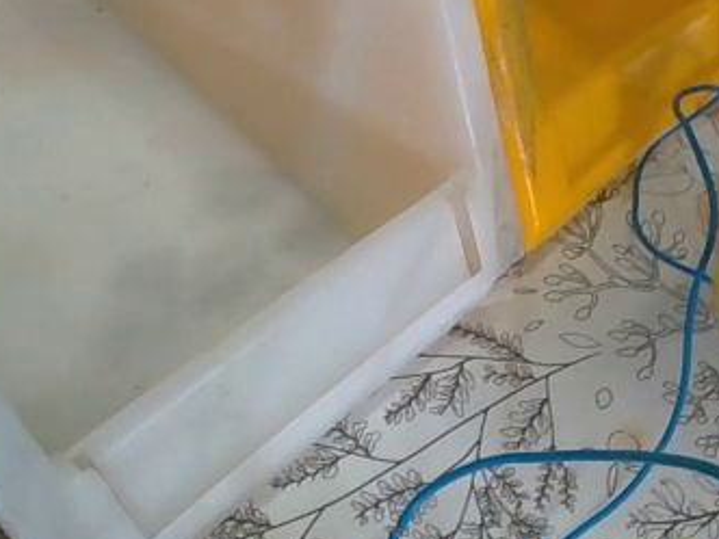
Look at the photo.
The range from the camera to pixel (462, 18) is 17 cm.
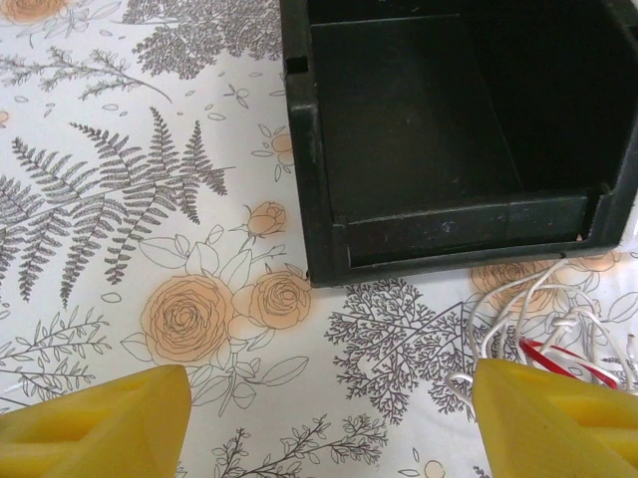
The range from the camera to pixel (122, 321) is 17 cm.
